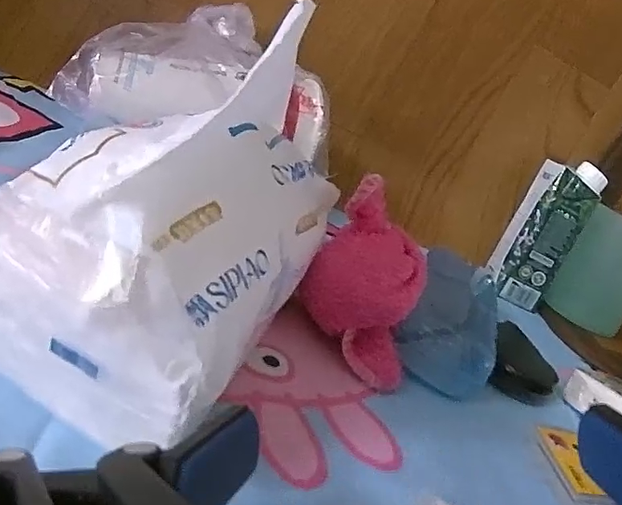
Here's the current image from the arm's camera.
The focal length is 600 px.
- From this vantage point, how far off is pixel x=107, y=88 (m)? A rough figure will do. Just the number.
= 0.34
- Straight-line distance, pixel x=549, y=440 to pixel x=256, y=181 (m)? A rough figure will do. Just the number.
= 0.18
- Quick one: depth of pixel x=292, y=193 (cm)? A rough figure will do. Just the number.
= 24
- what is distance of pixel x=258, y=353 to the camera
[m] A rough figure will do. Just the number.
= 0.24
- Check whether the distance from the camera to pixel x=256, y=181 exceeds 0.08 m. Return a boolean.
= True
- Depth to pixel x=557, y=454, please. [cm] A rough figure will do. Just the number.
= 26
